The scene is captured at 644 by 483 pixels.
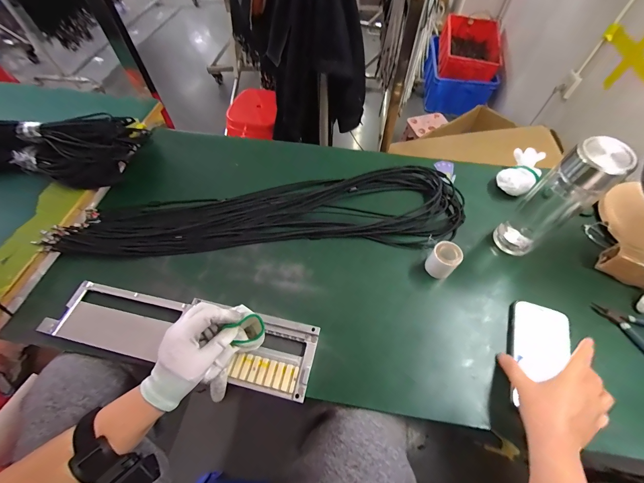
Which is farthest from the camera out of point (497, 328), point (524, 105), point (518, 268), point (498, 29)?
point (498, 29)

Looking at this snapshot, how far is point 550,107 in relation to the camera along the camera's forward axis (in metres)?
1.235

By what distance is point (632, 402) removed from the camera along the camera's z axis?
438mm

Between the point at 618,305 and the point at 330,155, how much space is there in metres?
0.685

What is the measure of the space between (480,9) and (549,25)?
647mm

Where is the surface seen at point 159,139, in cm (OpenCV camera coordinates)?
(-35.9, -22.7, 61.8)

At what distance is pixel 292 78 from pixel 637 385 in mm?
999

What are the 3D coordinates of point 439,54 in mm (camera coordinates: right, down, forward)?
(736, -1173, 1754)

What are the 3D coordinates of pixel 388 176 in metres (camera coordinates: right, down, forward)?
(0.137, -0.134, 0.573)

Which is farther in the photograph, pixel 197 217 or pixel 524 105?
pixel 524 105

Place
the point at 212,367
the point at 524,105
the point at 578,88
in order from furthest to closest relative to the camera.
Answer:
the point at 524,105
the point at 578,88
the point at 212,367

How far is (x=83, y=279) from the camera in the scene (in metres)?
0.459

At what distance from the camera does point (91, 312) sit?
1.432 feet

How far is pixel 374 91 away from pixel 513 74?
0.771m

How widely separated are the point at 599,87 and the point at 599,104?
2.48 inches

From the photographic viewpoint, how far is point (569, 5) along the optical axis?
3.966ft

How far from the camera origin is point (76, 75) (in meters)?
1.646

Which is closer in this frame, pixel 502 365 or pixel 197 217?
pixel 502 365

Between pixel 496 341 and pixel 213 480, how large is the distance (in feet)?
3.186

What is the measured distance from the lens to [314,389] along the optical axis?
38.2 cm

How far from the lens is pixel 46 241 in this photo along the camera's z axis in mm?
473

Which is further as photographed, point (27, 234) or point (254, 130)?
point (254, 130)

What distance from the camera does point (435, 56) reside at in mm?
1797
